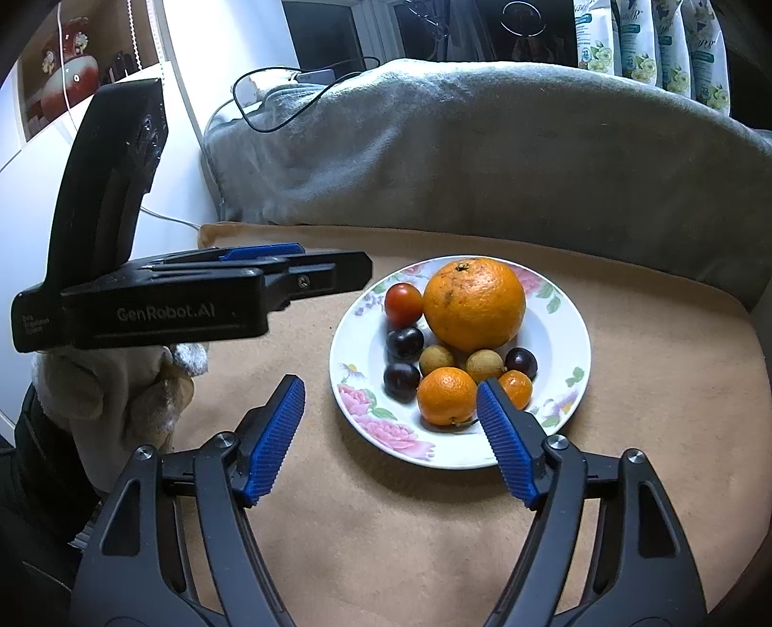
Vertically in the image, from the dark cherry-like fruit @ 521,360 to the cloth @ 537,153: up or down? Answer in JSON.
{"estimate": "up"}
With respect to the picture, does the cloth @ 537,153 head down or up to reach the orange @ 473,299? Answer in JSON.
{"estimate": "down"}
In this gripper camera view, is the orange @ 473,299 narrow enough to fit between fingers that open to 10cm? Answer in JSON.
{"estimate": true}
